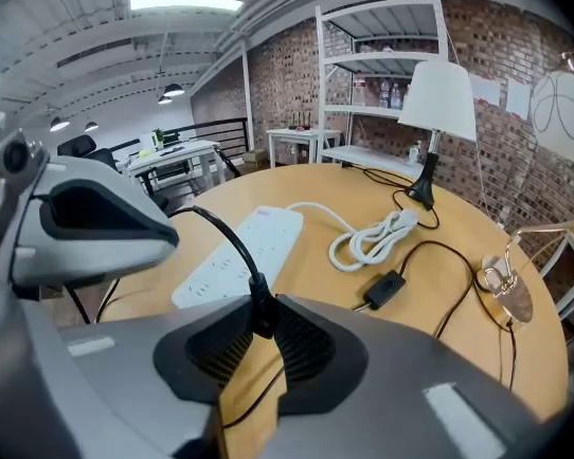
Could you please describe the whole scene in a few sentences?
A grey gripper with black ribbed fingertips grasps a black cable over a round, wood-coloured table. On the table are a white power strip with a coiled white cord, a lamp with a white shade and black base, and a shiny metallic lamp at the right. Behind it are white shelves, a brick wall and a bright room with desks and hanging lights.
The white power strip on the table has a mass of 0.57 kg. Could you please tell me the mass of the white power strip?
The white power strip has a mass of 0.57 kg.
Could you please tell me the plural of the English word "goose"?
Geese
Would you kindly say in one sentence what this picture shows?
A gripper holds a black cable above a round wooden table with a white power strip and lamps on it.
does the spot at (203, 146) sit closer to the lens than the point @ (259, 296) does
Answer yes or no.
No
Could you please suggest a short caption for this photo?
Robot gripper holding a cable
